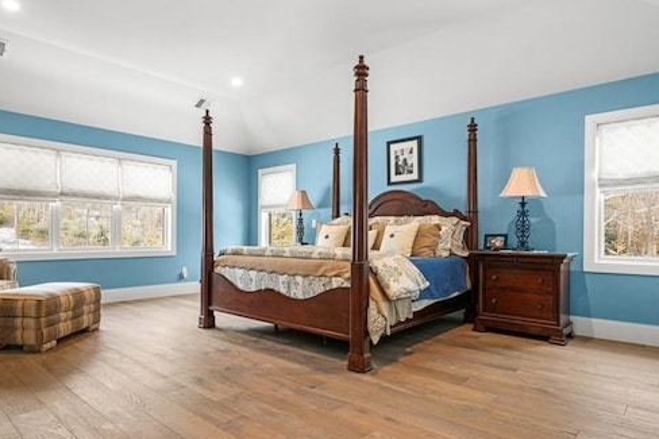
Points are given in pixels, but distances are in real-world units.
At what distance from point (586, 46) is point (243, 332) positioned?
400 centimetres

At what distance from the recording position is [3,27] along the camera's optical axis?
361 cm

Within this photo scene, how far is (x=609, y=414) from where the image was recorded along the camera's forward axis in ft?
7.29

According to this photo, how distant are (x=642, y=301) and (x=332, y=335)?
9.15 ft

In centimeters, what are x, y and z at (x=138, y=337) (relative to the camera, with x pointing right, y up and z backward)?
(-174, -107, -358)

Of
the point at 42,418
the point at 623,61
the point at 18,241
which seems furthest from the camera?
the point at 18,241

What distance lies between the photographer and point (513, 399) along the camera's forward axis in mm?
2383

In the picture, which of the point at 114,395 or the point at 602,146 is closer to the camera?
the point at 114,395

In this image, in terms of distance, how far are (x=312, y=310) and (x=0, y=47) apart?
12.9 ft

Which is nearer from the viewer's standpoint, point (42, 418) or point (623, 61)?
point (42, 418)

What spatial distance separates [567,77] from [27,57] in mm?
5351

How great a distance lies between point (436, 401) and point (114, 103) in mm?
4983

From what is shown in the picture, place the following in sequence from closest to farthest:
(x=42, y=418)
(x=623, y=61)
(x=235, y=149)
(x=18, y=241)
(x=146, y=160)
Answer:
(x=42, y=418), (x=623, y=61), (x=18, y=241), (x=146, y=160), (x=235, y=149)

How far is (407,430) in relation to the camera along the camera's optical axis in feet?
6.44

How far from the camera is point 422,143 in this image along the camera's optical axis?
5.09m

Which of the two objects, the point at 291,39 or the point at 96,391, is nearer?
the point at 96,391

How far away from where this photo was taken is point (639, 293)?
3739 millimetres

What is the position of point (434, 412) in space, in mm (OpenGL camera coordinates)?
(548, -1023, -2168)

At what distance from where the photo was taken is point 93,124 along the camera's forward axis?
16.8 feet

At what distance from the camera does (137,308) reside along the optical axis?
16.1 ft

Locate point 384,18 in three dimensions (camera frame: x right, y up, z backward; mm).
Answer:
(470, 1764, -3646)

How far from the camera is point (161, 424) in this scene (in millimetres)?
1934

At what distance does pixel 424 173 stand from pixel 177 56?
3124 mm
